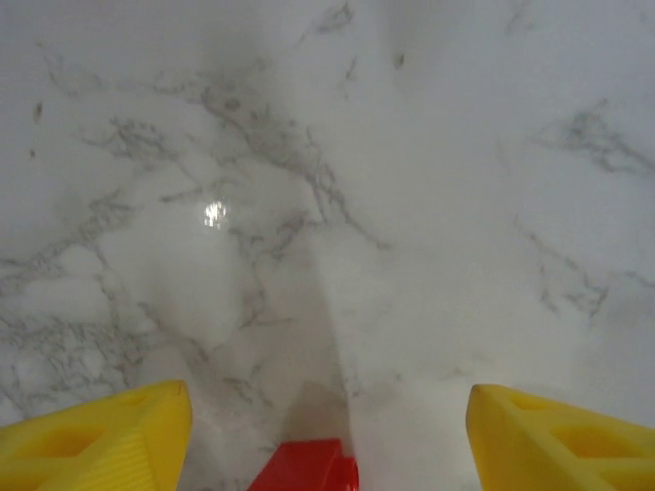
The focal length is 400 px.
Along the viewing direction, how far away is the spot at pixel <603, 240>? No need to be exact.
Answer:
4 inches
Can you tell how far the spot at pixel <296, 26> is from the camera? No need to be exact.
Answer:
5 inches
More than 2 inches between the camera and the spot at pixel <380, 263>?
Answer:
yes
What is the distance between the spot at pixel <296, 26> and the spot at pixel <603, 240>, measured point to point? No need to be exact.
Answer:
5 inches
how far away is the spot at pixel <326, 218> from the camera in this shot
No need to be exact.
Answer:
5 inches
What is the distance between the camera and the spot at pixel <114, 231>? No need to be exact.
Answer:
6 inches
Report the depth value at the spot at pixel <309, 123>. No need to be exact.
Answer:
5 inches
